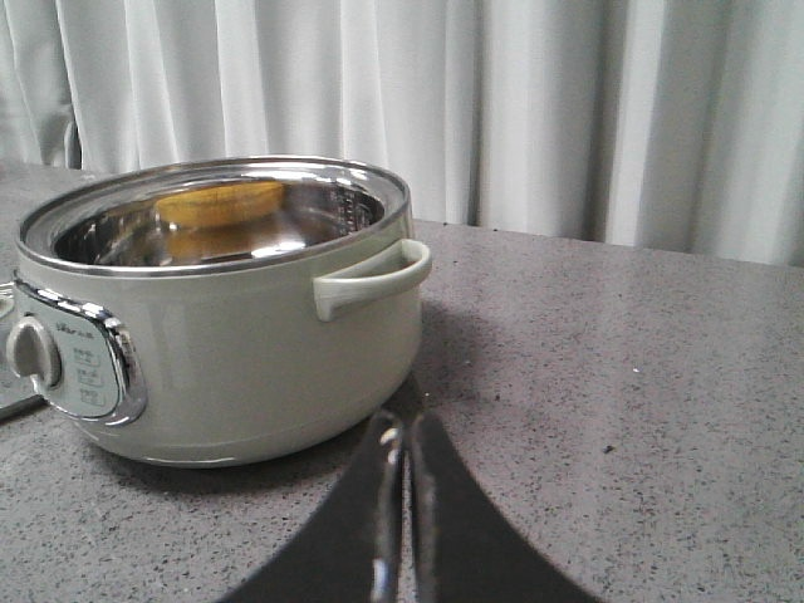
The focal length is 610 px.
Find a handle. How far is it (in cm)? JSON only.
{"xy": [392, 269], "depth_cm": 34.1}
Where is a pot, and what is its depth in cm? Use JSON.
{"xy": [219, 313], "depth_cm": 30.5}
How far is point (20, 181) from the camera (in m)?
0.97
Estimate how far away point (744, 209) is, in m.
0.62
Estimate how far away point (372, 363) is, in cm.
35.4
